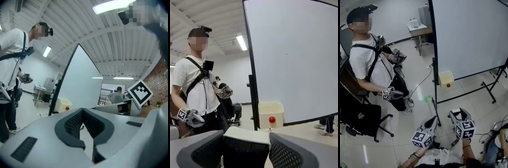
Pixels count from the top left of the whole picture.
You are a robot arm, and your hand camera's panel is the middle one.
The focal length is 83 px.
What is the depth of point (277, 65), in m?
0.450
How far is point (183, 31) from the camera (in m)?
1.767
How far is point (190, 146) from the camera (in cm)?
5.7
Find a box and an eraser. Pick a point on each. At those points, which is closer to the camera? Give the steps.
Box: pixel (271, 113), depth ≈ 37.2 cm
Eraser: pixel (244, 162), depth ≈ 8.4 cm
Depths: 8.4 < 37.2
Closer to the camera: eraser
